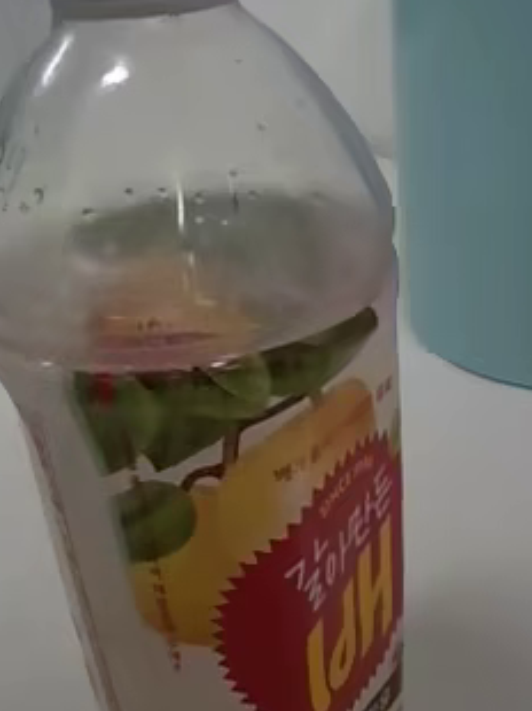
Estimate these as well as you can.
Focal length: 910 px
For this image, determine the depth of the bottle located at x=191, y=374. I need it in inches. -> 4.8 in
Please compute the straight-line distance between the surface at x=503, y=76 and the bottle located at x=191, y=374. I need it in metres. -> 0.229 m
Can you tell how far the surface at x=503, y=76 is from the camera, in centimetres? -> 30.7 cm
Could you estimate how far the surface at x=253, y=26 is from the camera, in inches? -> 5.0 in
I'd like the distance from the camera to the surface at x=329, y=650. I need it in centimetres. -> 15.6 cm
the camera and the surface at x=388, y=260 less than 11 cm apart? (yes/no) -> no
